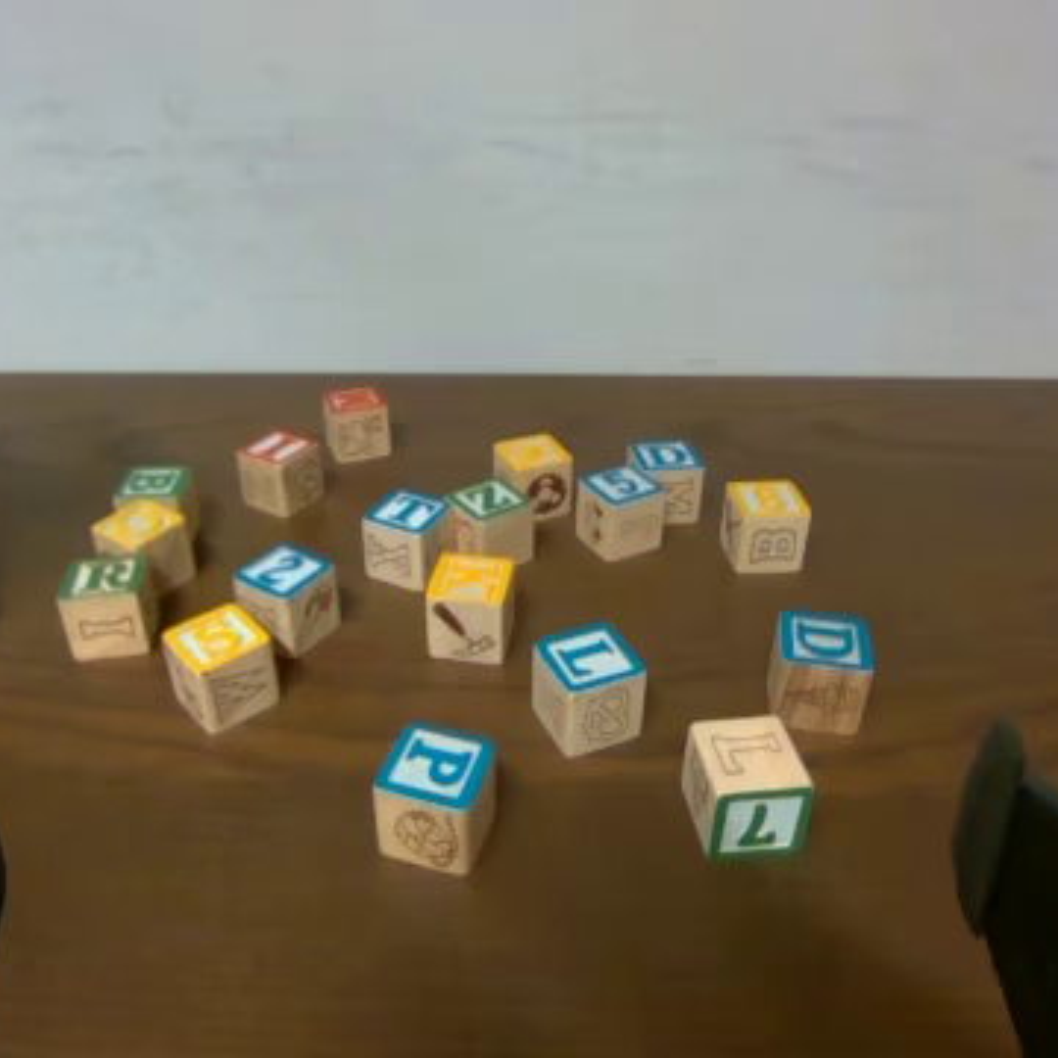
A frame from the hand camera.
Operator: To drop the green-lettered cube at (747,777) out of the shot soonest, which way should the camera pan, right or left?
Robot: Left
Operator: To put the green-lettered cube at (747,777) dead centre, is aiming the camera a bit more to the right the correct fix?
Robot: Yes
